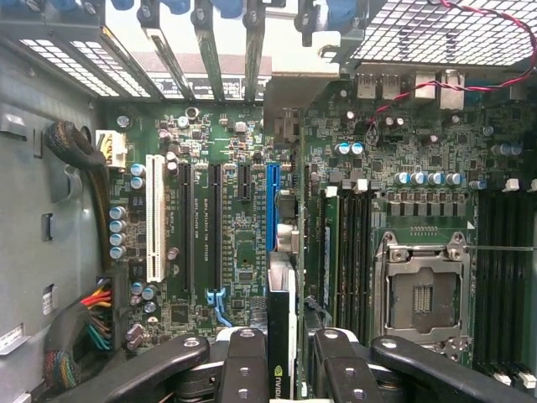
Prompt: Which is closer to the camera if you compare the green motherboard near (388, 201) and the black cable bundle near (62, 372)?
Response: The black cable bundle

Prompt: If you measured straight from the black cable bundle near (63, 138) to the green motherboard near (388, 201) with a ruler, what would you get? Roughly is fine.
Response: 21 centimetres

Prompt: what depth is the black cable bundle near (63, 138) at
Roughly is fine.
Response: 17 centimetres

